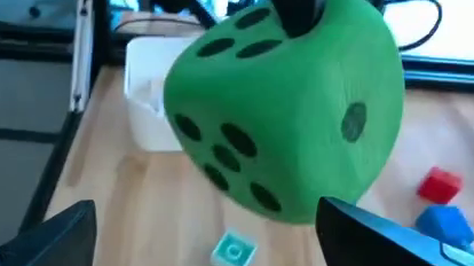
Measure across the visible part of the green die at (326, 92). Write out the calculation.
Actual size ~ 9.7 cm
Edge pixels: (191, 158), (399, 57)
Apparent size = sqrt((399 - 191)**2 + (158 - 57)**2) = 231 px
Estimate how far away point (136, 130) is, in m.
0.444
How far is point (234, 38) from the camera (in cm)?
15.8
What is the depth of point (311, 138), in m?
0.131
